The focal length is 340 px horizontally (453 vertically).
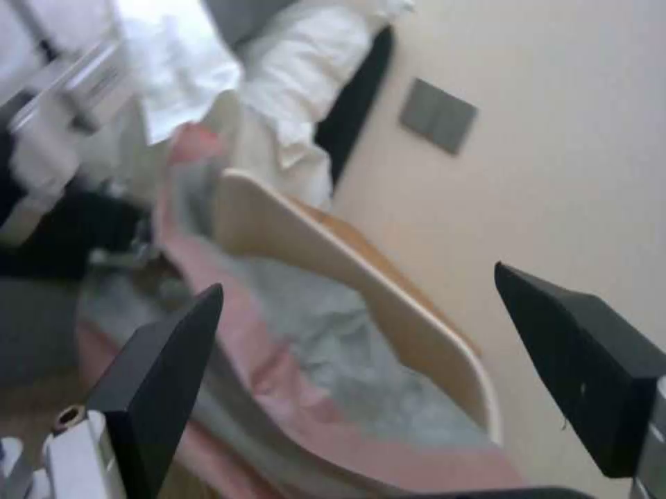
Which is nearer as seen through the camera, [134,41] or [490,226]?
[134,41]

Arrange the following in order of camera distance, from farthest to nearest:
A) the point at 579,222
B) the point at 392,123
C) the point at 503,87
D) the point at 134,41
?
1. the point at 392,123
2. the point at 503,87
3. the point at 579,222
4. the point at 134,41

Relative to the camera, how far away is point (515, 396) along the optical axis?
2.127 ft

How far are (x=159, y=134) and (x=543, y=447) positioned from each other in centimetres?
73.3

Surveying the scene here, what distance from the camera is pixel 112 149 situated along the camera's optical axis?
1.526 feet

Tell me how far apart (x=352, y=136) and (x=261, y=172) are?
0.302 metres

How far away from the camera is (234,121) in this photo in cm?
43.3

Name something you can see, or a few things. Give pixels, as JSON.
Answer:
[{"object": "bag", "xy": [326, 346]}]

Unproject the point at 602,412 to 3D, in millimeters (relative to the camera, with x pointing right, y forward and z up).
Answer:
(64, 80, -28)

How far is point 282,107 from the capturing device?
0.750 meters

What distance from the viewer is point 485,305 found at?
0.697 meters

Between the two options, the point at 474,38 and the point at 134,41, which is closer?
the point at 134,41

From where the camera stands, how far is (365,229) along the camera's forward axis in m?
0.885

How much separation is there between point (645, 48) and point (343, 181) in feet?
2.117

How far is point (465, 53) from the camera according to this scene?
78.0 centimetres

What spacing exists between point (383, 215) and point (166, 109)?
0.563 m

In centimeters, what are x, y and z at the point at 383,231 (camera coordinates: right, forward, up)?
(12.5, 85.5, 4.0)

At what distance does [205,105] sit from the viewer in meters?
0.408
